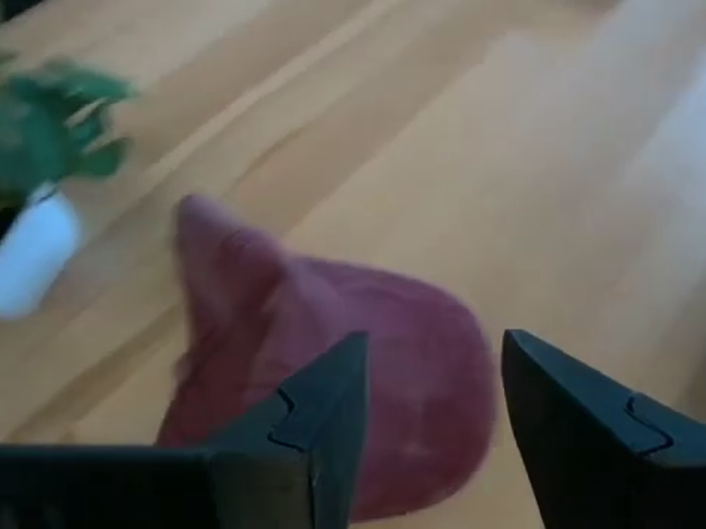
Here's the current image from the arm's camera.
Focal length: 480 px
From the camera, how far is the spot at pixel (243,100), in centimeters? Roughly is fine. About 34 cm
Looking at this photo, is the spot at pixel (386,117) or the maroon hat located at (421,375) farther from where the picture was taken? The spot at pixel (386,117)
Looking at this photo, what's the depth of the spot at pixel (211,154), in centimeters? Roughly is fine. About 32 cm
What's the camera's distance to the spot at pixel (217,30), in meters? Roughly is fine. About 0.35 m
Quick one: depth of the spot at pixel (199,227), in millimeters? About 265 mm
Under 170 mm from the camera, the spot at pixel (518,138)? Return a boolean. False
